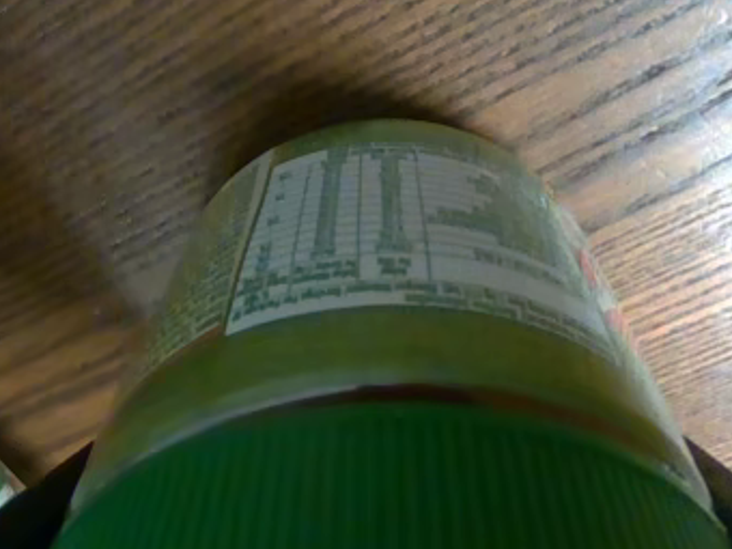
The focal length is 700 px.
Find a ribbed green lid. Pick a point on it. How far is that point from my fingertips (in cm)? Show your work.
Where the fingertips would meet: pixel (382, 473), depth ≈ 9.5 cm
Ribbed green lid: pixel (354, 502), depth ≈ 5.3 cm
Ahead = object depth - fingertip depth = 5.3 - 9.5 = -4.2 cm
Right of the fingertips ≈ -0.2 cm
Down from the fingertips ≈ -1.3 cm
Straight-line distance = √(ahead² + right² + down²) = √((-4.2)² + (-0.2)² + (-1.3)²) = 4.4 cm
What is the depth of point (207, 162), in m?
0.111
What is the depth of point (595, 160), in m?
0.112
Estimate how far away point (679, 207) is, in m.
0.117
